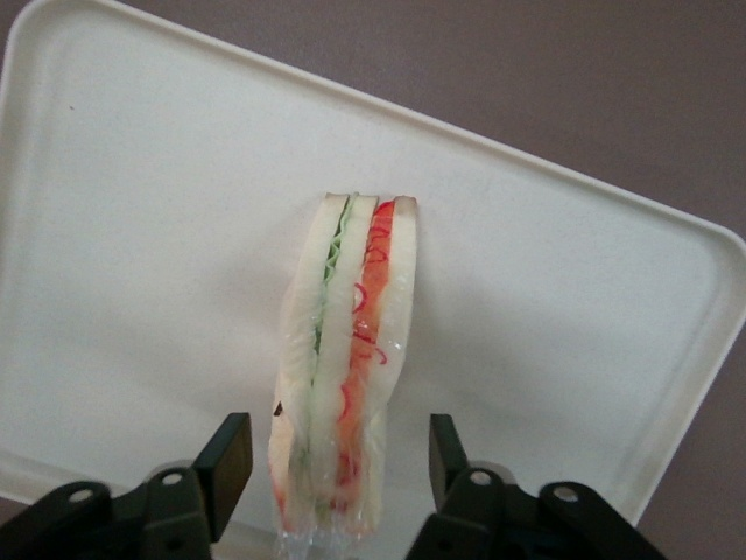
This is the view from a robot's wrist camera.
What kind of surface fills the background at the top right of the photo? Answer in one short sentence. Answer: It is a plain, greyish-brown surface.
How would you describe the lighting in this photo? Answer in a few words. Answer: Dim and soft
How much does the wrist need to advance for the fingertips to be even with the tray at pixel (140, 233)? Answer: 7.9 cm
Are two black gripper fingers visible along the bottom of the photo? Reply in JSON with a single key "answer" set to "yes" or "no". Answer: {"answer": "yes"}
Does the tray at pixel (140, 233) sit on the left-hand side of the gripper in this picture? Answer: yep
